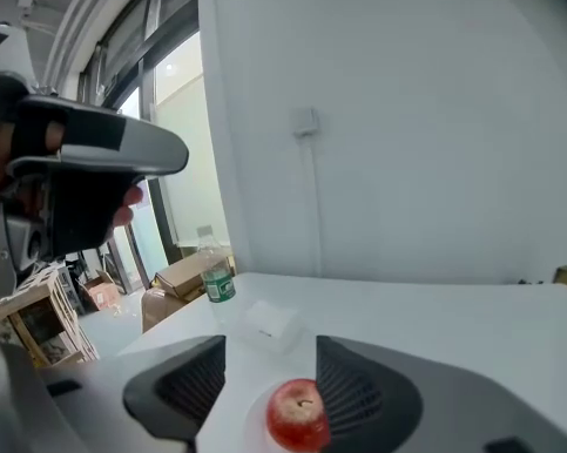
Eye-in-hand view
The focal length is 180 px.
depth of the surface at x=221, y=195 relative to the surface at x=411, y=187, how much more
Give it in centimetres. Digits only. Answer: 22.0
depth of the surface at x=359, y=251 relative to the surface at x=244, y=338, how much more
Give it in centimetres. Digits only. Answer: 25.7
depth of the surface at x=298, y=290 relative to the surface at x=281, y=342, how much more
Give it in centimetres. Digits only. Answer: 22.6
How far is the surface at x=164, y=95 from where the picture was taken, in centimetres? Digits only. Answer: 111.8
